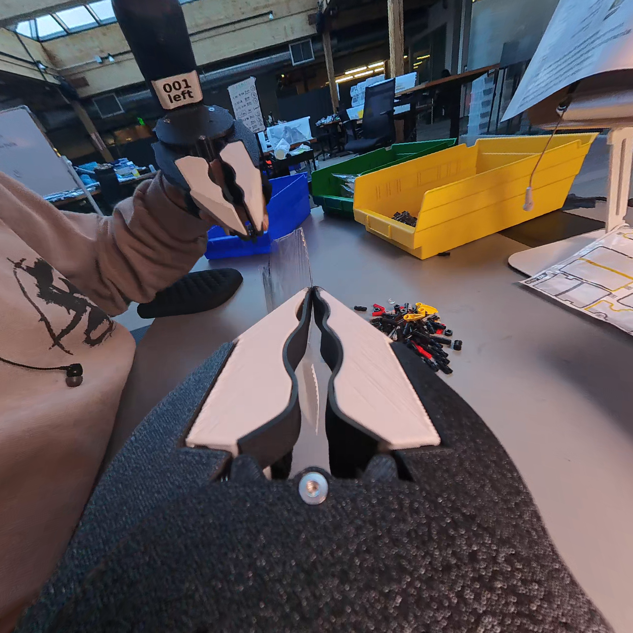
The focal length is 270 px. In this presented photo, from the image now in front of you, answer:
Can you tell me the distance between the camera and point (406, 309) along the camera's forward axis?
312 millimetres

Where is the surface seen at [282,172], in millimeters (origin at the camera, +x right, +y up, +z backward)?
(-338, 1411, -2604)

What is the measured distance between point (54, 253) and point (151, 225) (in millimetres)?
136

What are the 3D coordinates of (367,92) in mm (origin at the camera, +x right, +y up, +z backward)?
(659, 2897, -3435)

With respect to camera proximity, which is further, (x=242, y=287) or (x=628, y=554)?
(x=242, y=287)

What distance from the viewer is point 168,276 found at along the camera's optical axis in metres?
0.431

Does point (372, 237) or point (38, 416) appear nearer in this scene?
point (38, 416)

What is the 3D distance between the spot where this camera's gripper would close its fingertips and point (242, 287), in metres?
0.347

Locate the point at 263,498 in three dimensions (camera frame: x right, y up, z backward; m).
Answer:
(-0.010, -0.034, -0.050)

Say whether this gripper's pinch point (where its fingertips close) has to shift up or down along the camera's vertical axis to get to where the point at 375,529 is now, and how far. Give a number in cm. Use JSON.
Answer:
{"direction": "down", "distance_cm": 5.1}

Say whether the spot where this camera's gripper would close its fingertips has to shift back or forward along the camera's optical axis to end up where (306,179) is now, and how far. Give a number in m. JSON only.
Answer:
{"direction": "forward", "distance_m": 0.542}

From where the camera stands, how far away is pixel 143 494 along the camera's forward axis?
54 millimetres

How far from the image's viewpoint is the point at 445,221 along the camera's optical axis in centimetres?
37.5

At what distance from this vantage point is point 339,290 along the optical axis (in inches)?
15.37

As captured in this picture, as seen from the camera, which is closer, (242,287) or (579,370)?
(579,370)

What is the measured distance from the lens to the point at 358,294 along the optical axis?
1.217 feet

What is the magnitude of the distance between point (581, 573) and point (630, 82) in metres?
0.334

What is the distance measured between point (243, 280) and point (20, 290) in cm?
28.4

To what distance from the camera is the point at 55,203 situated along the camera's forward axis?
238.7 cm

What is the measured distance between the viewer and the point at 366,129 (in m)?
3.544

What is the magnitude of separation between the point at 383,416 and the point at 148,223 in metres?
0.406

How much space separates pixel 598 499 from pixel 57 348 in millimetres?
432

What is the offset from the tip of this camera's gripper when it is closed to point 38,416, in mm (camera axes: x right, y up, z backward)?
(-214, -91, -52)

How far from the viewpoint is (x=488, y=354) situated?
0.243m

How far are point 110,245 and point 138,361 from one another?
18.3 cm

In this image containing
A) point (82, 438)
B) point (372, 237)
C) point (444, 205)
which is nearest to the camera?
point (82, 438)

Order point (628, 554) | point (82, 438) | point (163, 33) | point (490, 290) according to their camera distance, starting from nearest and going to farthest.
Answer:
point (628, 554) → point (163, 33) → point (82, 438) → point (490, 290)
